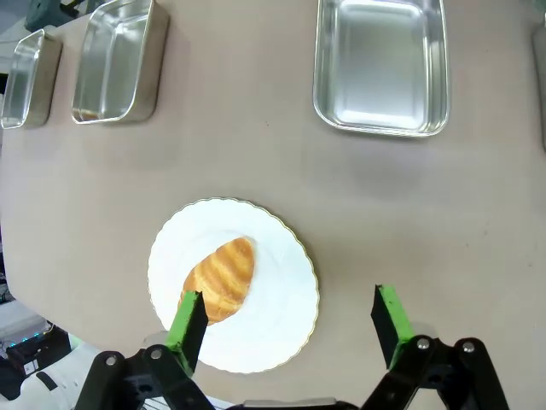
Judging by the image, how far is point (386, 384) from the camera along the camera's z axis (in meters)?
0.07

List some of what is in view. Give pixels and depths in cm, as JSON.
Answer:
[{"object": "bread", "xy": [220, 278], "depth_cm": 32.9}]

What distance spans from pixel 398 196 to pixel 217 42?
11.16 inches

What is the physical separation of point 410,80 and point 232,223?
254mm

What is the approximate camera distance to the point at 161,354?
0.09m

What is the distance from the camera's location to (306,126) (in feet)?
1.07

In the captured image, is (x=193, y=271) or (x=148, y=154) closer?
(x=193, y=271)

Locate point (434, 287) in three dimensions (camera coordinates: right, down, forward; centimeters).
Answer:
(17.8, 8.4, 30.3)

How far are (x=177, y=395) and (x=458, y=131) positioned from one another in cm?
33.6

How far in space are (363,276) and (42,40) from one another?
0.62 m

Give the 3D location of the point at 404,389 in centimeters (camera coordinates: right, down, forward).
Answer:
(3.7, 5.0, 7.1)

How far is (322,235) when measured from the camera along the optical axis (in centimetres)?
33.2

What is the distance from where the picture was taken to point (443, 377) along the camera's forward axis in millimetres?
84

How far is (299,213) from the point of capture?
0.34m

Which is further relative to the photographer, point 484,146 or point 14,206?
point 14,206

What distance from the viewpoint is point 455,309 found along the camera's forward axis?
0.975ft

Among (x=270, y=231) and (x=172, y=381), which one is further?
(x=270, y=231)

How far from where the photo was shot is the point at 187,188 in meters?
0.37
